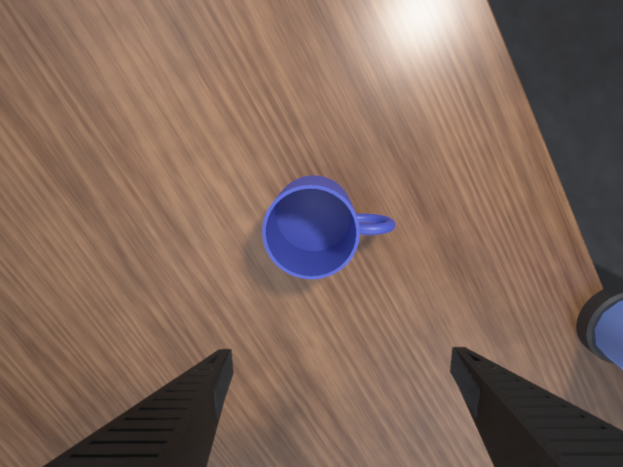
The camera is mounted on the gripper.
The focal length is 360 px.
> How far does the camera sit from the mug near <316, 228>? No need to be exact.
~392mm
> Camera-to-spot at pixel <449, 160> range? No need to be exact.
~373mm
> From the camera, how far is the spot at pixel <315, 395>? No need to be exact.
~452mm
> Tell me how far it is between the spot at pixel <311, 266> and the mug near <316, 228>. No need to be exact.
~55mm
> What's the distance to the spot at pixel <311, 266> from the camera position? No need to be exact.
~353mm
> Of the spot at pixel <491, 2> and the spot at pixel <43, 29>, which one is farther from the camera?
The spot at pixel <491, 2>
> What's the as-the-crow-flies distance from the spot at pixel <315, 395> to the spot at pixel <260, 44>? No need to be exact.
~401mm
